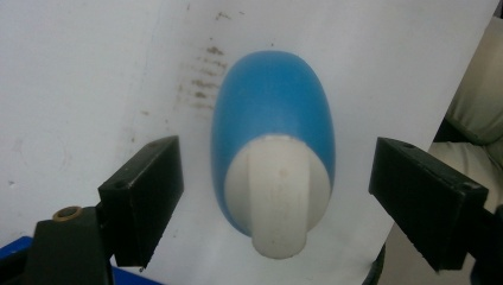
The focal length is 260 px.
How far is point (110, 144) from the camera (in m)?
0.271
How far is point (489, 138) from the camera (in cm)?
42.7
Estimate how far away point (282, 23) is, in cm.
24.6
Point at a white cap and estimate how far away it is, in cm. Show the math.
Location: (277, 178)
Edge pixels: (245, 147), (308, 231)
Apparent size = sqrt((308 - 245)**2 + (231 - 147)**2) = 105 px
Actual size ~ 3.1 cm
Distance = focal length * actual size / apparent size = 260 * 3.1 / 105 = 7.7 cm
